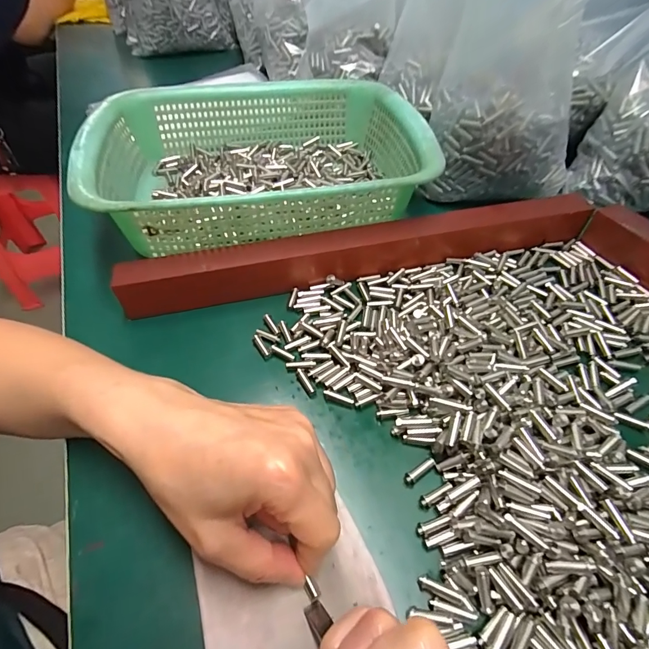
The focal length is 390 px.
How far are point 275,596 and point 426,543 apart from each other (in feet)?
0.265

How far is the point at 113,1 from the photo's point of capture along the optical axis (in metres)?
0.776

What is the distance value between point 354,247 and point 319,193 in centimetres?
5.0

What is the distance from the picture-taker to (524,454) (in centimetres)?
21.7

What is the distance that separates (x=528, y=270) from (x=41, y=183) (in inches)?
49.90

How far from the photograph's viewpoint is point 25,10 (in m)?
0.790

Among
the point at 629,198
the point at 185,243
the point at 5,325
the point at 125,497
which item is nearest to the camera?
the point at 125,497

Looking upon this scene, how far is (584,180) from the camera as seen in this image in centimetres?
38.1

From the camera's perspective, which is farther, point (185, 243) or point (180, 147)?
point (180, 147)

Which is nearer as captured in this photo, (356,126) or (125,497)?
(125,497)

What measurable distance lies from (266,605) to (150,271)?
0.741ft

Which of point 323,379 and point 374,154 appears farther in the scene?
point 374,154

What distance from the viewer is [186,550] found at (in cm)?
20.5

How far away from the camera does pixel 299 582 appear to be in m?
0.189

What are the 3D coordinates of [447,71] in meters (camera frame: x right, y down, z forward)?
(0.122, -0.250, 0.386)

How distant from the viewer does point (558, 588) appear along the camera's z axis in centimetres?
18.5

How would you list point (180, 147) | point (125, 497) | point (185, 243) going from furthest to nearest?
point (180, 147) > point (185, 243) > point (125, 497)

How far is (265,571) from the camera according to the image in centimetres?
17.8

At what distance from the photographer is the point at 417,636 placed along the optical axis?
0.396ft

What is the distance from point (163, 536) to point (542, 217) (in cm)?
36.6

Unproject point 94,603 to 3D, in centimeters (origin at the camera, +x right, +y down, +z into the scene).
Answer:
(-11.2, 13.6, 19.1)

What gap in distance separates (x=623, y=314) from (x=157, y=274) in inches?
13.97

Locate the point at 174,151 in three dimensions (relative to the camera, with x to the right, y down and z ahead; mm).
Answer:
(-167, -194, 435)
